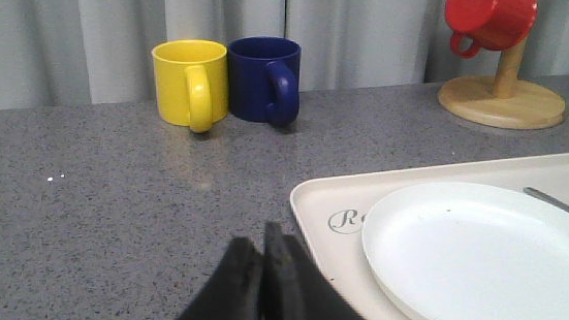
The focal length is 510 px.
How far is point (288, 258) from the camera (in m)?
0.104
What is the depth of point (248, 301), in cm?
9.1
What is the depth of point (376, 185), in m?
0.484
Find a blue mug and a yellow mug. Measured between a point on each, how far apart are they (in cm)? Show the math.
Blue mug: at (263, 63), depth ≈ 57.1 cm
Yellow mug: at (190, 66), depth ≈ 56.2 cm
Gap in the image plane ≈ 8.2 cm
Depth gap = 57.1 − 56.2 = 0.9 cm
Straight-line distance = √(gap in the image plane² + depth gap²) = √(8.2² + 0.9²) = 8.2 cm
